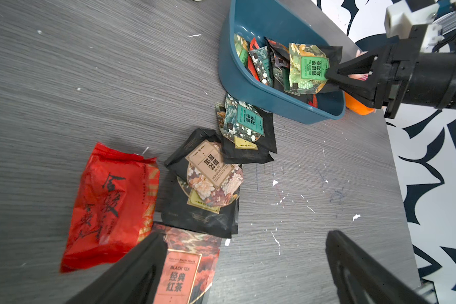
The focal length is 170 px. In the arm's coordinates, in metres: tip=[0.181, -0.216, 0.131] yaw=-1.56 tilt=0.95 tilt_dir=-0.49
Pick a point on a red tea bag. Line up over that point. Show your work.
Red tea bag: pixel (115, 201)
Where the gripper would land: (187, 226)
Error right in the picture ≈ -0.064 m
Error up in the picture ≈ 0.022 m
Picture right, in the arm's axes = (cos(yaw), sin(yaw)) = (cos(-1.56), sin(-1.56)) = (0.011, -1.000)
Picture up, in the arm's axes = (-sin(yaw), cos(yaw)) = (1.000, 0.011)
Move = error right × picture right + error up × picture up = -0.064 × (0.011, -1.000) + 0.022 × (1.000, 0.011) = (0.021, 0.064) m
Goal = tip + move = (0.181, -0.216) + (0.021, 0.064) = (0.202, -0.152) m
Length of the move = √(0.021² + 0.064²) = 0.067 m
Lined up before the move (within 0.02 m)? 0.067 ≥ 0.02, so no
